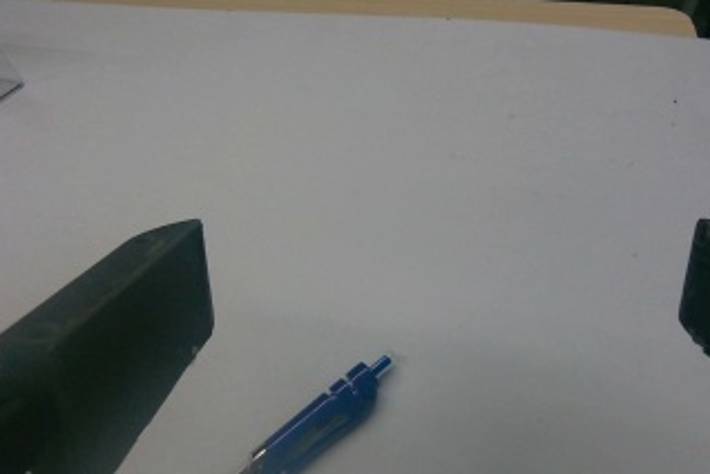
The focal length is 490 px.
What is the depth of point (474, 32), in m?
0.374
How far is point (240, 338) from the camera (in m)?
0.206
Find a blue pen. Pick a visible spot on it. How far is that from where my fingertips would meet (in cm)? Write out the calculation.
Where the fingertips would meet: at (437, 233), depth ≈ 11.2 cm
Blue pen: at (338, 410), depth ≈ 17.3 cm
Ahead = object depth - fingertip depth = 17.3 - 11.2 = 6.1 cm
Right of the fingertips ≈ -3.0 cm
Down from the fingertips ≈ 6.7 cm
Straight-line distance = sqrt(ahead^2 + right^2 + down^2) = sqrt(6.1^2 + (-3.0)^2 + 6.7^2) = 9.5 cm
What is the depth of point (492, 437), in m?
0.171
